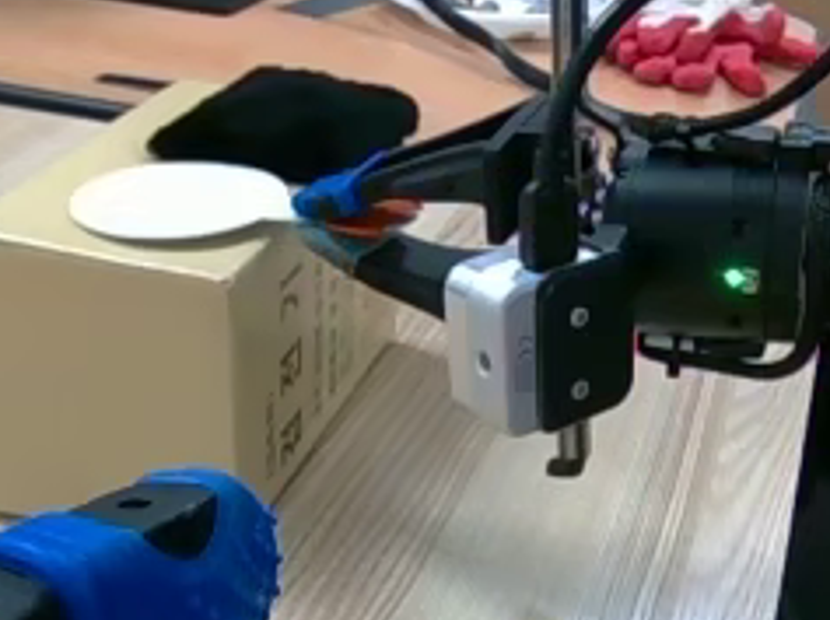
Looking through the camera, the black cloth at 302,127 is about 49.6 cm away.
